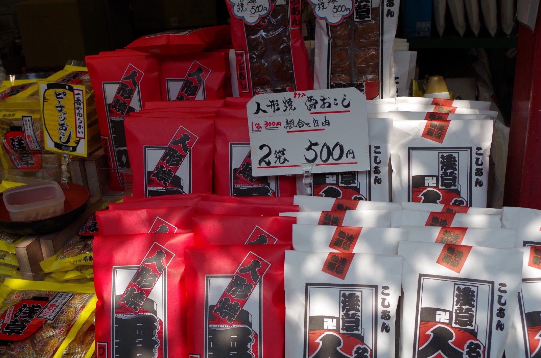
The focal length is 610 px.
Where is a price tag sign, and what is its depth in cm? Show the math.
Position in the image: (309, 132)
Opposite edges: (250, 134), (367, 128)
Apparent span = √((367 - 250)² + (134 - 128)²) = 117 px
True span ≈ 16.7 cm
Depth = focal length · true span / apparent span = 610 · 16.7 / 117 = 87.1 cm
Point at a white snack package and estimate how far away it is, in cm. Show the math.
Position in the image: (348, 239)
Opposite edges: (292, 237), (405, 239)
Apparent span = √((405 - 292)² + (239 - 237)²) = 113 px
True span ≈ 13.9 cm
Depth = focal length · true span / apparent span = 610 · 13.9 / 113 = 75.0 cm
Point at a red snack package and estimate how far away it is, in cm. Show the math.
Position in the image: (120, 101)
Opposite edges: (111, 189), (125, 52)
Apparent span = √((125 - 111)² + (189 - 52)²) = 138 px
True span ≈ 23.7 cm
Depth = focal length · true span / apparent span = 610 · 23.7 / 138 = 104.8 cm
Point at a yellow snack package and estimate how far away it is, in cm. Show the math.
Position in the image: (70, 256)
Opposite edges: (42, 269), (91, 245)
Apparent span = √((91 - 42)² + (269 - 245)²) = 55 px
True span ≈ 8.6 cm
Depth = focal length · true span / apparent span = 610 · 8.6 / 55 = 95.4 cm
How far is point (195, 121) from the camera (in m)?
0.896
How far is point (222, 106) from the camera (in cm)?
96.1
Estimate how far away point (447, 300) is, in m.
0.714
